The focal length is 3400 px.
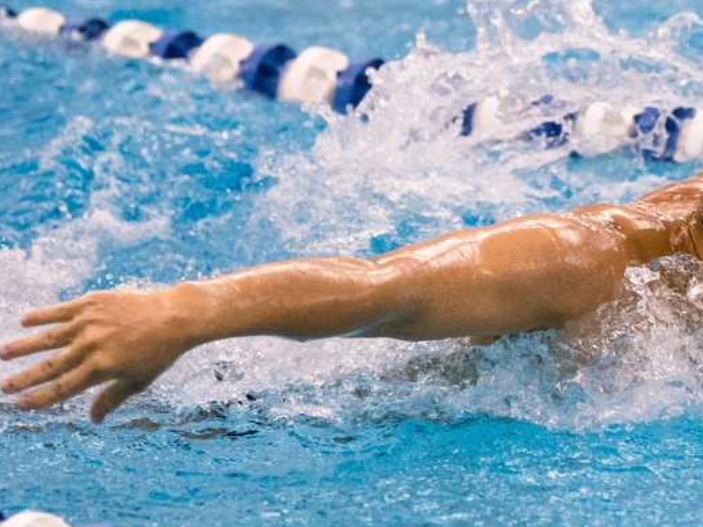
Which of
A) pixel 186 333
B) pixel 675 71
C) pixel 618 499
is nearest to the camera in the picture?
pixel 186 333

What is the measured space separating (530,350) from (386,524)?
623mm

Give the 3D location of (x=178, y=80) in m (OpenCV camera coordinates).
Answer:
(-0.52, -0.54, 10.13)

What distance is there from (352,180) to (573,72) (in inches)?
56.0

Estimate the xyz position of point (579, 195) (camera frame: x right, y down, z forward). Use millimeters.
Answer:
(591, -176, 8811)

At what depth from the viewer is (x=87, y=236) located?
826 centimetres

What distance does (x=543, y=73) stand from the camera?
994 cm

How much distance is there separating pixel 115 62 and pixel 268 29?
960 millimetres

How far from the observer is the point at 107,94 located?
32.7 ft

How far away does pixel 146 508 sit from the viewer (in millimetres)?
6061

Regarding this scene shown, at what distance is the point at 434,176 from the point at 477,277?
3213 mm

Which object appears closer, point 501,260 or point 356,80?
point 501,260

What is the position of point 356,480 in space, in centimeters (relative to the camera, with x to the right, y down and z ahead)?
(1, 40, 626)

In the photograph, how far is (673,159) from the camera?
9315 mm

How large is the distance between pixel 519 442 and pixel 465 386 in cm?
19

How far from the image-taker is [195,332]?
492cm

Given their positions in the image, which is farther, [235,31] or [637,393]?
[235,31]

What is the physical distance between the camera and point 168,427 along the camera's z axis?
659 cm

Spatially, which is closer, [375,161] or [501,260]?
[501,260]

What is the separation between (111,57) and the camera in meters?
10.5

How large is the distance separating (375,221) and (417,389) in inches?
69.7

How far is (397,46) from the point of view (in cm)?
1079

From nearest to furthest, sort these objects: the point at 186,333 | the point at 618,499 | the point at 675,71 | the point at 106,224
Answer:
the point at 186,333 → the point at 618,499 → the point at 106,224 → the point at 675,71
